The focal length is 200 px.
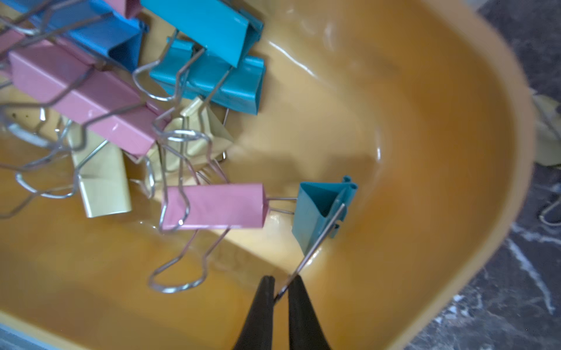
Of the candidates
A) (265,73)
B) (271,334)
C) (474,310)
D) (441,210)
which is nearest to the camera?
(271,334)

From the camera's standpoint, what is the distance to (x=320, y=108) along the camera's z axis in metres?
0.12

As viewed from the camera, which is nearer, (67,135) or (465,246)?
(465,246)

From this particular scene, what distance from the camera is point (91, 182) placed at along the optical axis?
0.11 m

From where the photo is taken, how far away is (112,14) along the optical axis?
0.330 feet

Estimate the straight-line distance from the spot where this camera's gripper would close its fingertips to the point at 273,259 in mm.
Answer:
46

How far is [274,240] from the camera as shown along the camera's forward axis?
5.39 inches

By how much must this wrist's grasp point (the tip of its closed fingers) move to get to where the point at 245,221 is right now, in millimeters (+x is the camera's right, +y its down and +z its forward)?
(-18, -29, 7)

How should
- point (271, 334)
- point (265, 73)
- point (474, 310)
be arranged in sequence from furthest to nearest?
point (474, 310), point (265, 73), point (271, 334)

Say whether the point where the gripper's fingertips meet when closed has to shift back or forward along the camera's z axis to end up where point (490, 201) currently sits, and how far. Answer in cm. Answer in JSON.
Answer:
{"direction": "back", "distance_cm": 2.2}

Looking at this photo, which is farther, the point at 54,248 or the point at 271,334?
the point at 54,248

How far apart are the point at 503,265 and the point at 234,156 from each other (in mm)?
208

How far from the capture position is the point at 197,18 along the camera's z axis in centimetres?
8.6

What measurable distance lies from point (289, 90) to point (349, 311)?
116 millimetres

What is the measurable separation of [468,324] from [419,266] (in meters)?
0.14

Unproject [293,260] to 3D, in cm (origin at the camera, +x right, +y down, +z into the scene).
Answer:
(1.1, 5.7, 14.0)

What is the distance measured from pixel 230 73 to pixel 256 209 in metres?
0.07

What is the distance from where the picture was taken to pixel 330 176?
125 millimetres

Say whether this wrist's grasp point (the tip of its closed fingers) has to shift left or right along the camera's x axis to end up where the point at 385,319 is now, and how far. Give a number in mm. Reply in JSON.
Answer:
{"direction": "right", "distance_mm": 47}

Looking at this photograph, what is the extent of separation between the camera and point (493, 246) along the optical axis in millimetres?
69

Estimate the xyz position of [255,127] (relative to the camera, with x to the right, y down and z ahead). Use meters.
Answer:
(-0.013, -0.027, 0.118)

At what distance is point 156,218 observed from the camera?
0.434 ft

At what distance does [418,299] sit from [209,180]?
0.392 feet

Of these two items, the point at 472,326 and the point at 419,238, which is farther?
the point at 472,326

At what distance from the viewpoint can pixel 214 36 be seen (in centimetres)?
8.8

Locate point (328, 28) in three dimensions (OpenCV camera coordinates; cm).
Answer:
(2.6, -7.2, 10.3)

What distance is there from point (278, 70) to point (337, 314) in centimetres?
12.9
